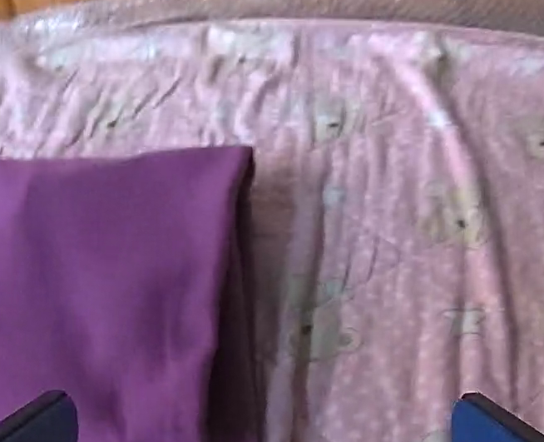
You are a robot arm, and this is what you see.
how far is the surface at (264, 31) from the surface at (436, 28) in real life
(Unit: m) 0.151 m
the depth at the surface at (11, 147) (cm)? 46.1 cm
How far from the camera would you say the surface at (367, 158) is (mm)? 414 mm
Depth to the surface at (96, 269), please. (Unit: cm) 30.3 cm
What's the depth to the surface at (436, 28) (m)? 0.514 m
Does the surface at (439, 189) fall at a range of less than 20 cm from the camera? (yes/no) No
